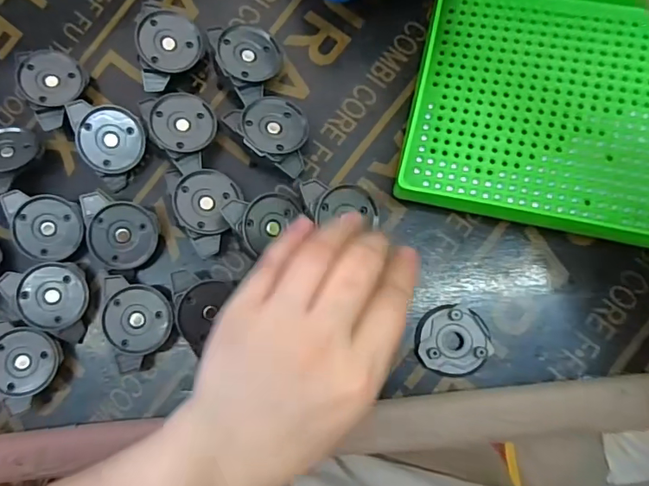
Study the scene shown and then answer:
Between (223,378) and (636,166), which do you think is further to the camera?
(636,166)

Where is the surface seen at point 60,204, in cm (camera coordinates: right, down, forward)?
(-17.2, -2.5, 29.9)

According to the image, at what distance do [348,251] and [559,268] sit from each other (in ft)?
0.545

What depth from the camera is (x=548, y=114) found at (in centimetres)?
31.8

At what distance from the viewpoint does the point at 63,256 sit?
0.997 feet

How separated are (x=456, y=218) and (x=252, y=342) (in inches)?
6.75

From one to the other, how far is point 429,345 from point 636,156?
0.161 meters

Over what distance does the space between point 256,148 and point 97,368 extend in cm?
17.7

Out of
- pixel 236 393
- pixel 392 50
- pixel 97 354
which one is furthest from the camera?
pixel 392 50

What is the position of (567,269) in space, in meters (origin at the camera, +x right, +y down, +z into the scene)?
(0.142, 0.016, 0.319)

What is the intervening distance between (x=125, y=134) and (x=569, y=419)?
31.8 cm

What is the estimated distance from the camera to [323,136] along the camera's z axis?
32.9 centimetres

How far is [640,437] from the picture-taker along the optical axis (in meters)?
0.955

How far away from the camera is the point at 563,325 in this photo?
31.4 centimetres

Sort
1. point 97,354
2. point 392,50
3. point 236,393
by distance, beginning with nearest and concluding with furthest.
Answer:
point 236,393
point 97,354
point 392,50

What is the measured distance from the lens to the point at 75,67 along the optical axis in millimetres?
315

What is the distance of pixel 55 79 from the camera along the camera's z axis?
31.5 centimetres

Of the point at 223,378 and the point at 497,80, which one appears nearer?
the point at 223,378

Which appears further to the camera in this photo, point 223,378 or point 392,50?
point 392,50

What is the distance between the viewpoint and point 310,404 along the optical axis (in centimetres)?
19.6

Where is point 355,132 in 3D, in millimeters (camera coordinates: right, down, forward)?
(18, -72, 330)

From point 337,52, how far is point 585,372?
0.249 meters

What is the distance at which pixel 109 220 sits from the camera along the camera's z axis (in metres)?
0.292
